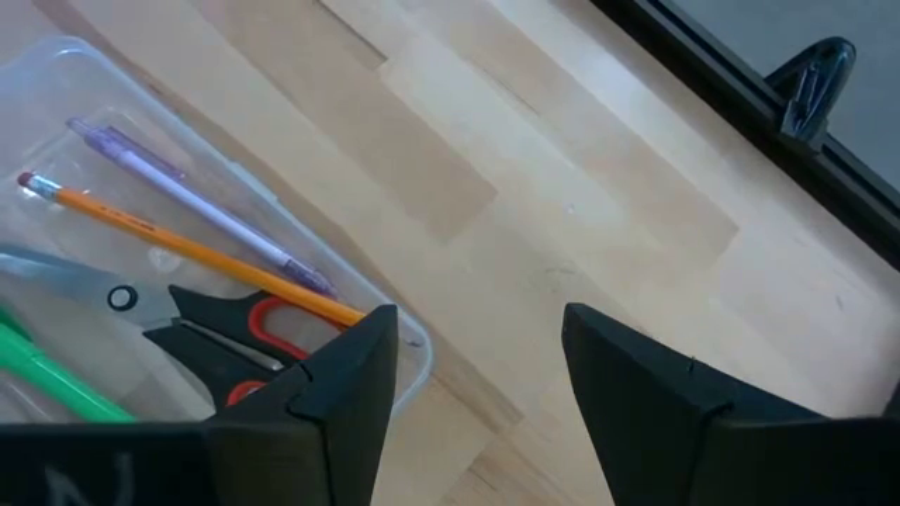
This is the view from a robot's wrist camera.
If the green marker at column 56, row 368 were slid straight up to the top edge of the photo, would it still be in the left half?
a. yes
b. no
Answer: a. yes
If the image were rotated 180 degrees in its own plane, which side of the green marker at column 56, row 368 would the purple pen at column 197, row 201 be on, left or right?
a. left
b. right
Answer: a. left
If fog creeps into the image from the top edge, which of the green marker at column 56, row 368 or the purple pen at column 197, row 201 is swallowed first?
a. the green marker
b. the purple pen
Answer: b. the purple pen
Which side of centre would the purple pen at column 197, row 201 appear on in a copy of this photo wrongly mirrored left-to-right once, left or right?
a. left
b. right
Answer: b. right
